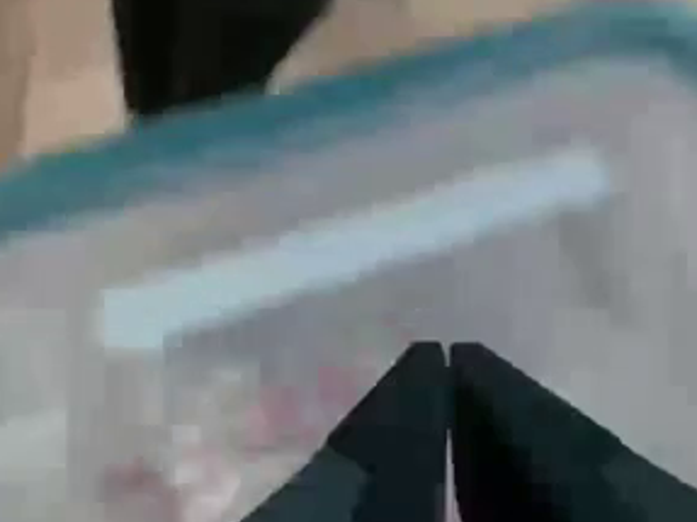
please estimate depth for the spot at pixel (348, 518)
approximately 6.0 centimetres
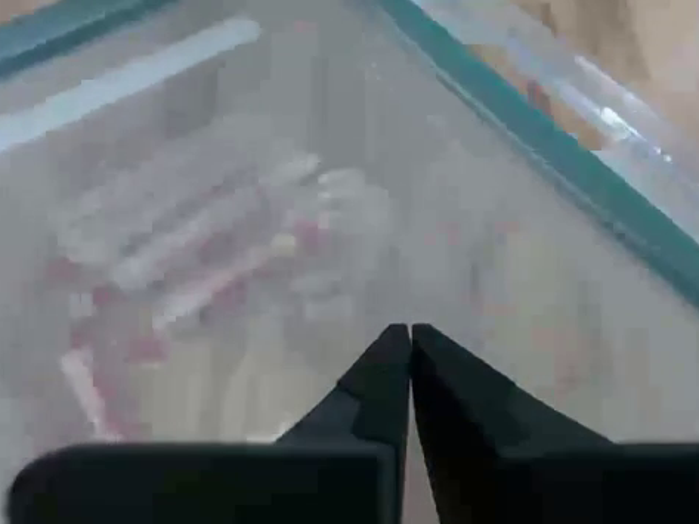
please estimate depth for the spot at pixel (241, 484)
approximately 3.5 centimetres
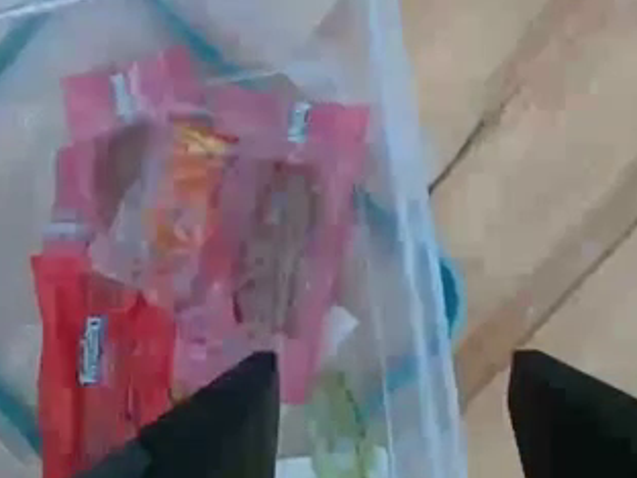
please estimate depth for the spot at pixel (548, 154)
approximately 26.9 centimetres
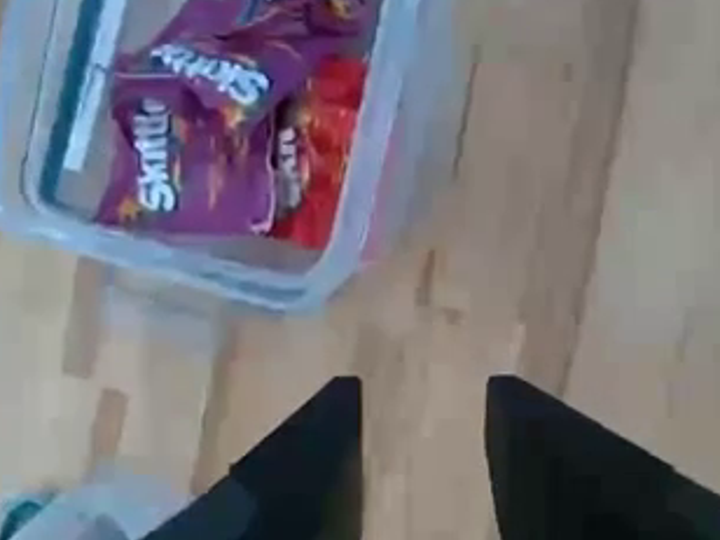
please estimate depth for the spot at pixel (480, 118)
approximately 30.8 centimetres
